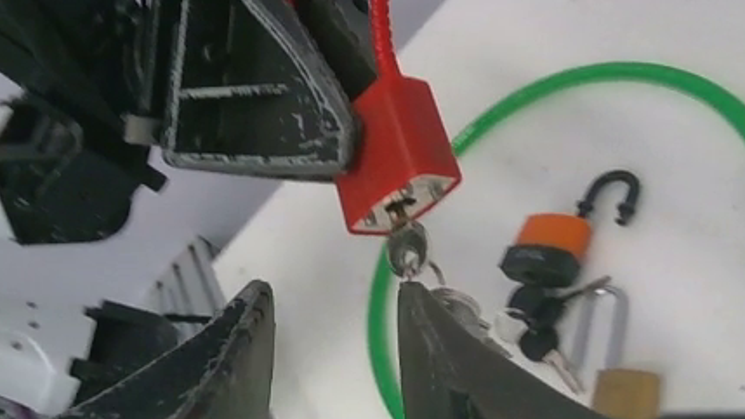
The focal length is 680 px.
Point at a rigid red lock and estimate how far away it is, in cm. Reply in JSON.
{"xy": [407, 169], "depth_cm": 16.3}
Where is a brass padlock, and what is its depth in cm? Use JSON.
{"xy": [627, 393], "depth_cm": 32.7}
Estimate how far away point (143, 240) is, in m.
0.79
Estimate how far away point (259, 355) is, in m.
0.11
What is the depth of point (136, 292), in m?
0.81
